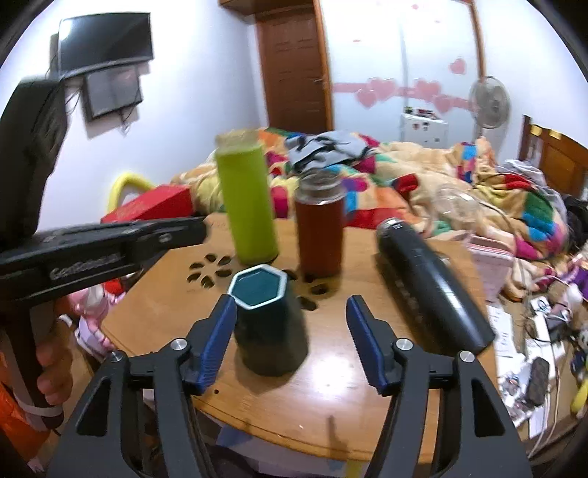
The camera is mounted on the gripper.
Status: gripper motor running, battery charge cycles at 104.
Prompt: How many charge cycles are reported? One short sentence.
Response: The battery is at 104 charge cycles.

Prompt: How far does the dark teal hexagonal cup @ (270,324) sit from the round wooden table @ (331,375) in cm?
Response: ~8.9 cm.

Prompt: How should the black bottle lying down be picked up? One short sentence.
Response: Grip it across the middle of its body and lift it slowly so it doesn't roll.

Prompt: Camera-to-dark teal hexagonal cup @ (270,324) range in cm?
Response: ~15.9 cm.

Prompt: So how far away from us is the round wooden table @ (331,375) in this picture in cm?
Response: ~18.6 cm.

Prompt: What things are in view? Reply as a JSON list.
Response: ["gripper", "table", "green bottle", "brown bottle", "black bottle", "dark teal cup", "bed", "fan", "door", "wardrobe"]

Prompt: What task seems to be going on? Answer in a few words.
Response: Picking up a cup or bottle

